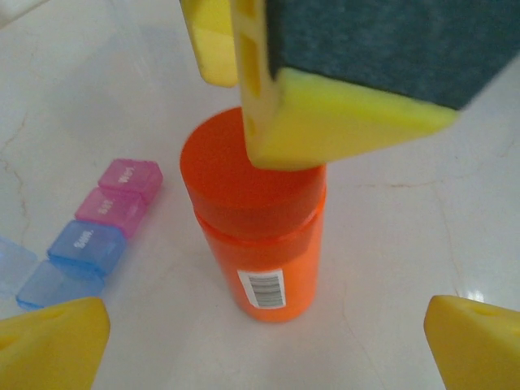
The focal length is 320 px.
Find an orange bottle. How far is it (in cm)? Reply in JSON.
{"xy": [258, 215], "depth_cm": 9.8}
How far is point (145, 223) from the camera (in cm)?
22.8
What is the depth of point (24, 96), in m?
0.355
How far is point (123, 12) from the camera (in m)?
0.489
